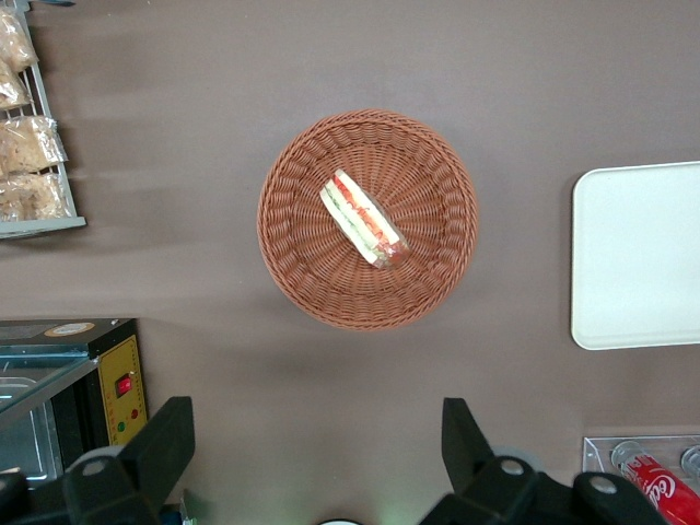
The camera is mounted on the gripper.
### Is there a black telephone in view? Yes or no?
No

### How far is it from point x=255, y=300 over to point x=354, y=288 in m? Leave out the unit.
0.154

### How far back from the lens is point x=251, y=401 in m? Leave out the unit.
0.675

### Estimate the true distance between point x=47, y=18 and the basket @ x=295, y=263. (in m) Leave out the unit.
0.480

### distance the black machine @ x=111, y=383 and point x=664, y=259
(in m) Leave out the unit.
0.806

